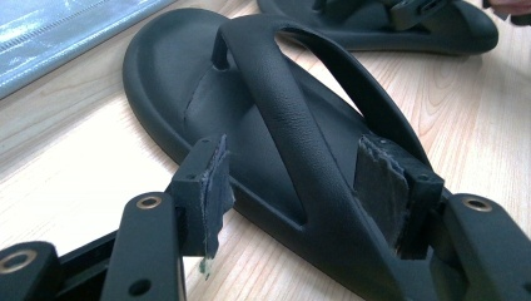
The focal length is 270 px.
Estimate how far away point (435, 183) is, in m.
0.070
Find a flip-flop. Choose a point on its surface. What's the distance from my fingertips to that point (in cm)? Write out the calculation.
Where the fingertips would meet: at (290, 166), depth ≈ 11.2 cm
Flip-flop: at (213, 82), depth ≈ 18.2 cm
Forward = object depth - fingertip depth = 18.2 - 11.2 = 7.0 cm
Right of the fingertips ≈ -4.5 cm
Down from the fingertips ≈ -5.2 cm
Distance = √(forward² + right² + down²) = √(7.0² + (-4.5)² + (-5.2)²) = 9.8 cm
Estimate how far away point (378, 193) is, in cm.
8.9
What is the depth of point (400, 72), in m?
0.268
